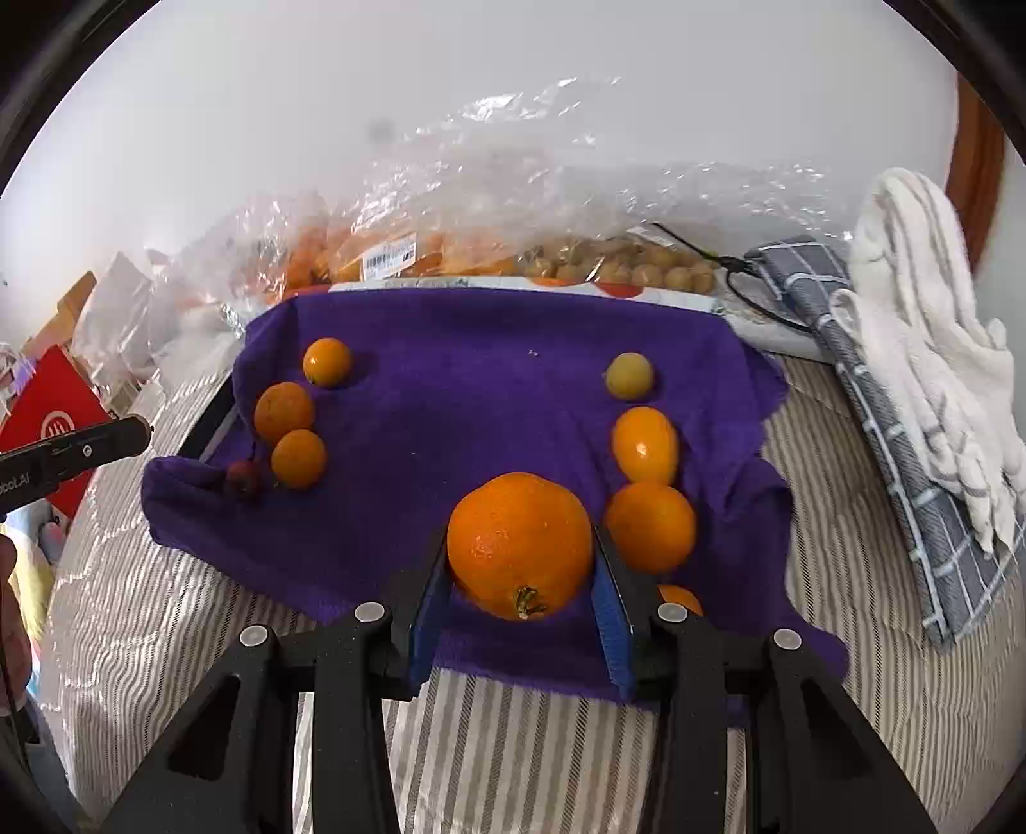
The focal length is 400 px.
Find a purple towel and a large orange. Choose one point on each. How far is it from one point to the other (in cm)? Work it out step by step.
Purple towel: pixel (468, 386), depth ~ 23.4 cm
Large orange: pixel (518, 539), depth ~ 9.9 cm
Offset across the image ~ 6.4 cm
Depth offset = 23.4 - 9.9 = 13.5 cm
Straight-line distance = sqrt(offset across the image**2 + depth offset**2) = sqrt(6.4**2 + 13.5**2) = 14.9 cm
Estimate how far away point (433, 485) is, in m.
0.19
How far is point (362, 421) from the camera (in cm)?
22.3
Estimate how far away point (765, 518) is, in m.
0.14
